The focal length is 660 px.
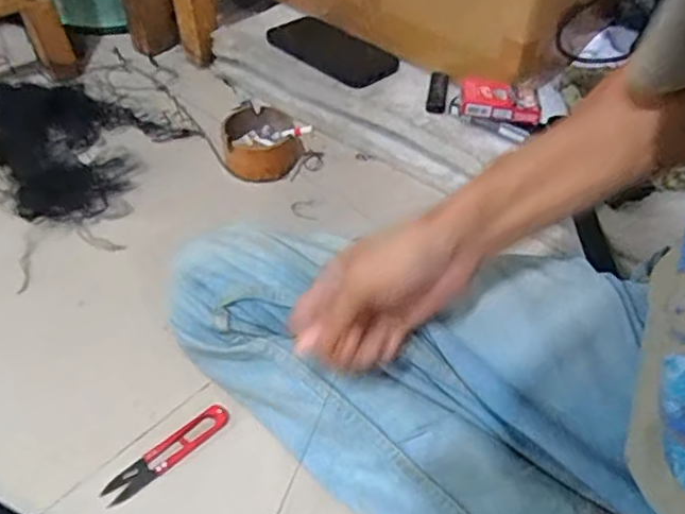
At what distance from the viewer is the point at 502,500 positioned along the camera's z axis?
44.5cm

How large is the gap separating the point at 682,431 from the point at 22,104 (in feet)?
2.561

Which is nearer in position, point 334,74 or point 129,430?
point 129,430

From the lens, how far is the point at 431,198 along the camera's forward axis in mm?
713

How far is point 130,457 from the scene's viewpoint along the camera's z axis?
0.517m

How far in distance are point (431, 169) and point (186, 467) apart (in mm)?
412

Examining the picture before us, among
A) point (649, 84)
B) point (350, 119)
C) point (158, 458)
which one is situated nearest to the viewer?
point (649, 84)

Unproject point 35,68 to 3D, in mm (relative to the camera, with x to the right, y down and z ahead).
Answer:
(-410, -252, 900)

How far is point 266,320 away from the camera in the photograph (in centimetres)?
48.6

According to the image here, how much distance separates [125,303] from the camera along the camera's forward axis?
2.080ft

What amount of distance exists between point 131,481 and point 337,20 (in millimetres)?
590

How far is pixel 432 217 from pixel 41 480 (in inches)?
14.20

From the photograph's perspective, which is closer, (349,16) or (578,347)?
(578,347)

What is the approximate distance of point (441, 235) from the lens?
1.366ft

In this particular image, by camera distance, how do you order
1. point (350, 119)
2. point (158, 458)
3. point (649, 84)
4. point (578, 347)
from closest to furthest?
point (649, 84) < point (578, 347) < point (158, 458) < point (350, 119)

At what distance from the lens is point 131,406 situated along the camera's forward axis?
21.54 inches

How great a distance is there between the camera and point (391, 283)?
1.369ft

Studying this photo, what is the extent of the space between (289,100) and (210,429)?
0.445 m

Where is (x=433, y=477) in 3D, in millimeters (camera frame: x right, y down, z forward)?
(64, 153, 452)

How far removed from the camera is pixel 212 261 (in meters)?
0.506

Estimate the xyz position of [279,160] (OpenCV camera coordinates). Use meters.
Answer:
(-0.070, -0.109, 0.748)

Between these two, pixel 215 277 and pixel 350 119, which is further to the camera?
pixel 350 119

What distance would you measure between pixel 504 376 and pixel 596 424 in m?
0.066
